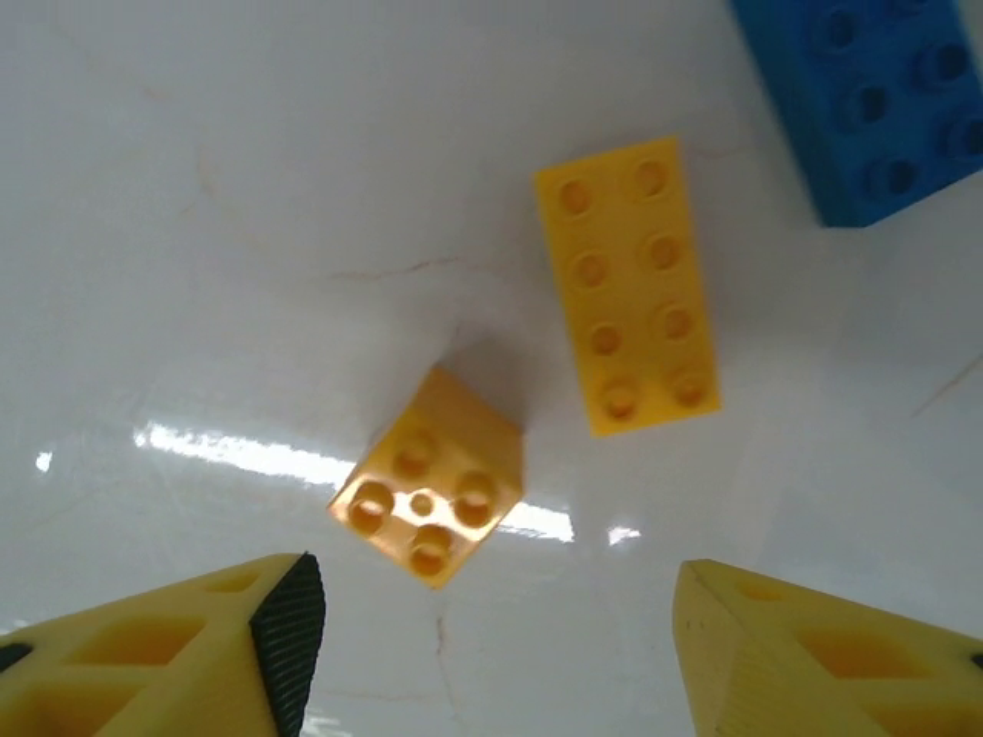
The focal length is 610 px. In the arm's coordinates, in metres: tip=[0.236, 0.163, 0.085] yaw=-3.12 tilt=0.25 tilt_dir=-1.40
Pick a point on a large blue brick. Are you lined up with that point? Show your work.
Large blue brick: pixel (876, 100)
Spot straight below the gripper: (502, 490)
Error right in the picture ≈ 0.076 m
Error up in the picture ≈ 0.080 m
Picture right, in the arm's axes = (cos(yaw), sin(yaw)) = (cos(-3.12), sin(-3.12)) = (-1.000, -0.022)
Picture up, in the arm's axes = (-sin(yaw), cos(yaw)) = (0.022, -1.000)
Move = error right * picture right + error up * picture up = 0.076 * (-1.000, -0.022) + 0.080 * (0.022, -1.000) = (-0.074, -0.082) m
Target = tip + move = (0.236, 0.163) + (-0.074, -0.082) = (0.162, 0.081) m
Distance to move = sqrt((-0.074)^2 + (-0.082)^2) = 0.110 m
Lined up (within 0.02 m)? 0.110 >= 0.02, so no
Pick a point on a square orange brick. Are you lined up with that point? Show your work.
Square orange brick: pixel (427, 499)
Spot straight below the gripper: (502, 490)
Error right in the picture ≈ -0.016 m
Error up in the picture ≈ -0.003 m
Picture right, in the arm's axes = (cos(yaw), sin(yaw)) = (cos(-3.12), sin(-3.12)) = (-1.000, -0.022)
Picture up, in the arm's axes = (-sin(yaw), cos(yaw)) = (0.022, -1.000)
Move = error right * picture right + error up * picture up = -0.016 * (-1.000, -0.022) + (-0.003) * (0.022, -1.000) = (0.016, 0.003) m
Target = tip + move = (0.236, 0.163) + (0.016, 0.003) = (0.252, 0.166) m
Distance to move = sqrt(0.016^2 + 0.003^2) = 0.016 m
Lined up (within 0.02 m)? 0.016 < 0.02, so yes
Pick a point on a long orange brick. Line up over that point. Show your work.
Long orange brick: pixel (627, 284)
Spot straight below the gripper: (502, 490)
Error right in the picture ≈ 0.028 m
Error up in the picture ≈ 0.041 m
Picture right, in the arm's axes = (cos(yaw), sin(yaw)) = (cos(-3.12), sin(-3.12)) = (-1.000, -0.022)
Picture up, in the arm's axes = (-sin(yaw), cos(yaw)) = (0.022, -1.000)
Move = error right * picture right + error up * picture up = 0.028 * (-1.000, -0.022) + 0.041 * (0.022, -1.000) = (-0.027, -0.042) m
Target = tip + move = (0.236, 0.163) + (-0.027, -0.042) = (0.209, 0.121) m
Distance to move = sqrt((-0.027)^2 + (-0.042)^2) = 0.050 m
Already lined up (within 0.02 m)? 0.050 >= 0.02, so no
